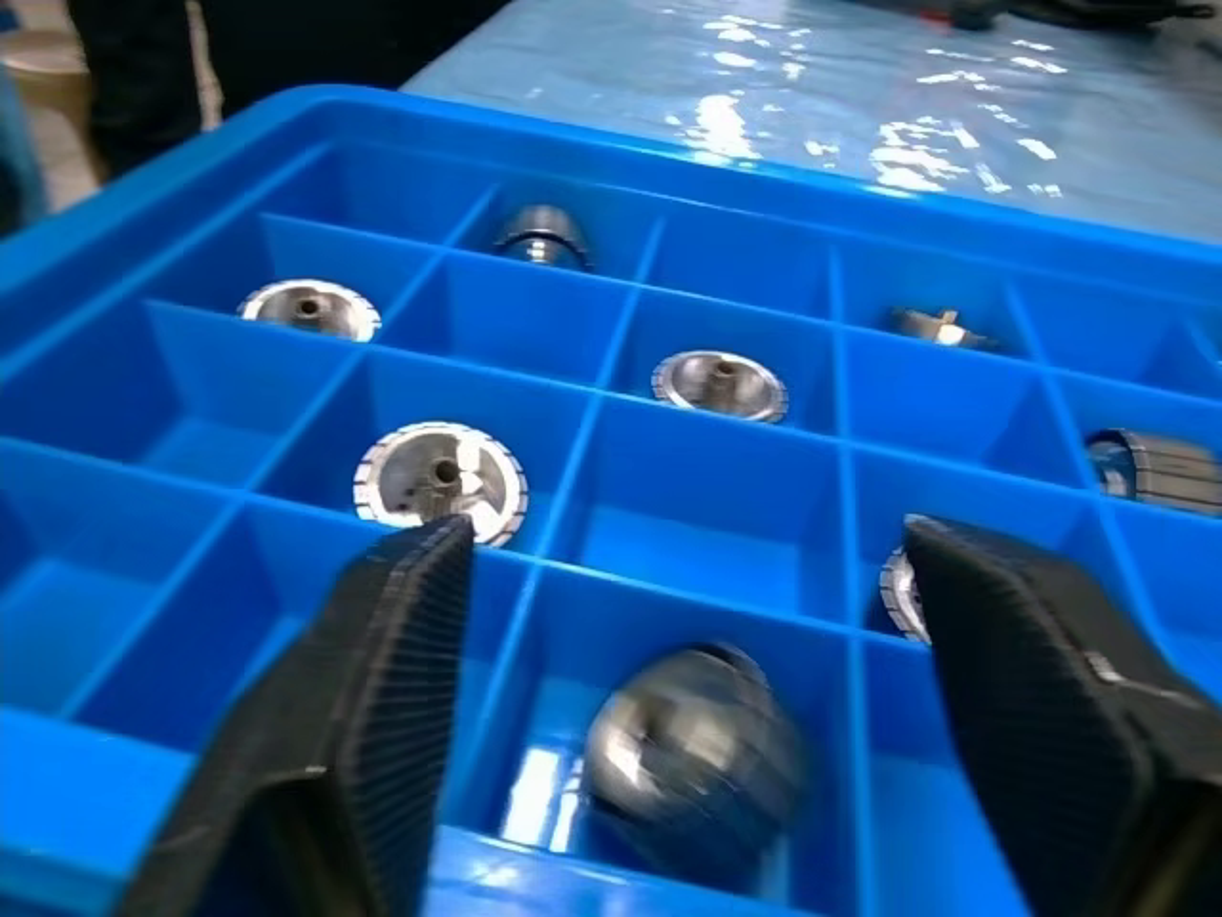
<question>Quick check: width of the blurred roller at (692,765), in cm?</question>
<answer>3.3 centimetres</answer>
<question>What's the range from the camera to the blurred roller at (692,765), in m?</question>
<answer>0.114 metres</answer>
